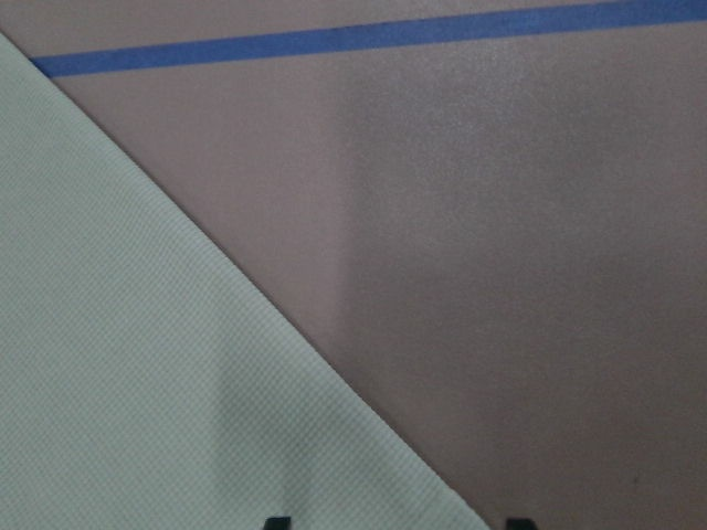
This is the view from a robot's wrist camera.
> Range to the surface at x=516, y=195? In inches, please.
From the lens, the surface at x=516, y=195 is about 6.7 in away.
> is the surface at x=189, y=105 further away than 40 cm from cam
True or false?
false
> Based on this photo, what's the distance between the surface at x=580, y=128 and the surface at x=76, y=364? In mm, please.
A string stretched from the surface at x=580, y=128 to the surface at x=76, y=364 would measure 196 mm.
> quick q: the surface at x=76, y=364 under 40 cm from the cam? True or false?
true
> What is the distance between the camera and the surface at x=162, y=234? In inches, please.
From the lens, the surface at x=162, y=234 is about 7.5 in away.
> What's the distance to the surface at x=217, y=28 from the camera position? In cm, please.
In this image, the depth of the surface at x=217, y=28 is roughly 20.3 cm.
